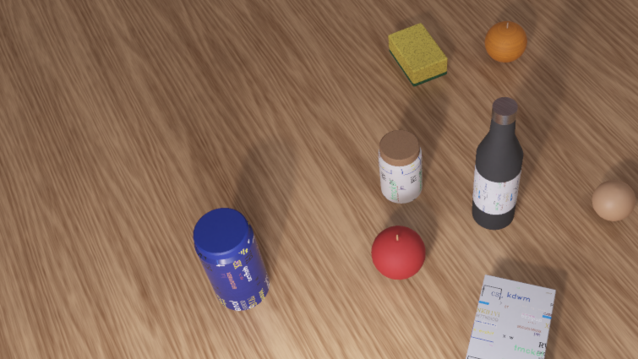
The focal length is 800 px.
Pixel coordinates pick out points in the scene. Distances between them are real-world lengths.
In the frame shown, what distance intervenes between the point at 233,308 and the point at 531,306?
39.3 cm

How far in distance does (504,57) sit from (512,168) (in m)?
0.32

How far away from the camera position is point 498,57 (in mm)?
1275

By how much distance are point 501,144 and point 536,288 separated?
0.633ft

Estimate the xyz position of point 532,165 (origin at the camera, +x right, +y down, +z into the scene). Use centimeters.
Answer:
(31.7, -2.0, 117.8)

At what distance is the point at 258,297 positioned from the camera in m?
1.08

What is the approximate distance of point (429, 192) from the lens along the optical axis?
1.17 metres

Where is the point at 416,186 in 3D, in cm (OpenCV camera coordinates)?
(13.9, 1.0, 113.7)

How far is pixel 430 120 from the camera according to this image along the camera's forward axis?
1.25m

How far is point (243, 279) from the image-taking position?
1.02 m

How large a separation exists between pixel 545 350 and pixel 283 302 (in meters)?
0.35

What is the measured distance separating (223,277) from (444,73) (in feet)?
1.73

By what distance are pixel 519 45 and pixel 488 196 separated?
32.3 centimetres

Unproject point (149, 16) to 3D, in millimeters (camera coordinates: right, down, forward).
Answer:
(-311, -300, 1469)

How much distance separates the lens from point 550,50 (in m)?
1.31

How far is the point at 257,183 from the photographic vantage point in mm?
1216

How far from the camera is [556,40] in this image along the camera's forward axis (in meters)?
1.32

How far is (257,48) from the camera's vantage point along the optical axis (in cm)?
138.8
